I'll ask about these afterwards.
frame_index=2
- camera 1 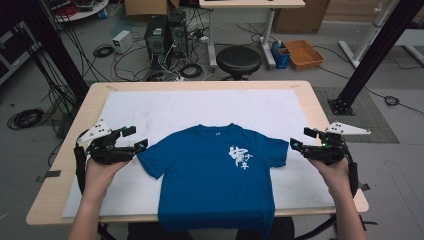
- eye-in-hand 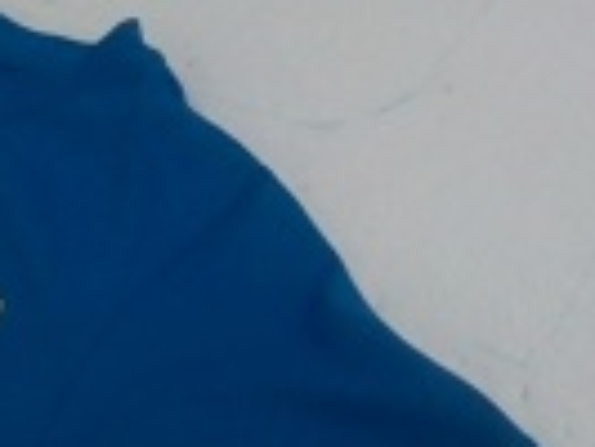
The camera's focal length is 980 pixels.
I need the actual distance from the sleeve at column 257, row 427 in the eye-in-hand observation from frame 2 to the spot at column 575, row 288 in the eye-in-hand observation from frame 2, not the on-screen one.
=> 8.8 centimetres
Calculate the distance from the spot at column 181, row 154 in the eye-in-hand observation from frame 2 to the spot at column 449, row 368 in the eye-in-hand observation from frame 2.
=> 10.0 centimetres
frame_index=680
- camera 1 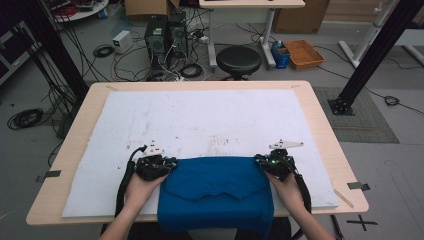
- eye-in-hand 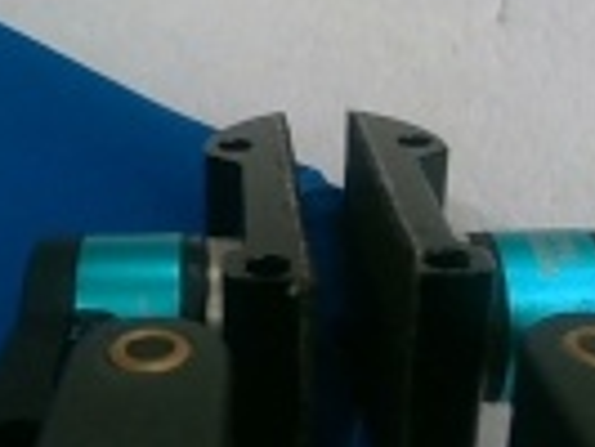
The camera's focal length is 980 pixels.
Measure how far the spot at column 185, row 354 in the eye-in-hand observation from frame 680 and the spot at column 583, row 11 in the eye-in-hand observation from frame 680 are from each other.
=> 8.8 centimetres
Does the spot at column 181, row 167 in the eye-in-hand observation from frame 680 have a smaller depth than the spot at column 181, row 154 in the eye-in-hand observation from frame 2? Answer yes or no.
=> yes
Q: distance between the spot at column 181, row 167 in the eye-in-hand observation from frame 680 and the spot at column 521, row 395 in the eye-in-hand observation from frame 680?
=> 5.3 centimetres
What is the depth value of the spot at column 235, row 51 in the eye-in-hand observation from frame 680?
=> 13.6 centimetres
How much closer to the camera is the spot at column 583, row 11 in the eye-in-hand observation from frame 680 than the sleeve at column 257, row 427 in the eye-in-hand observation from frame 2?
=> 8.6 centimetres
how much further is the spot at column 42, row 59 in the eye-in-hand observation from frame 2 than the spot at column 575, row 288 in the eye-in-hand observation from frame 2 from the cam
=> 8.4 centimetres
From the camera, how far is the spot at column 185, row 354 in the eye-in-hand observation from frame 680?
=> 7.0 centimetres
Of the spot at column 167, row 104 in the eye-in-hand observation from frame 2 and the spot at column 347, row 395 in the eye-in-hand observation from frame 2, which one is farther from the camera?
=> the spot at column 167, row 104 in the eye-in-hand observation from frame 2
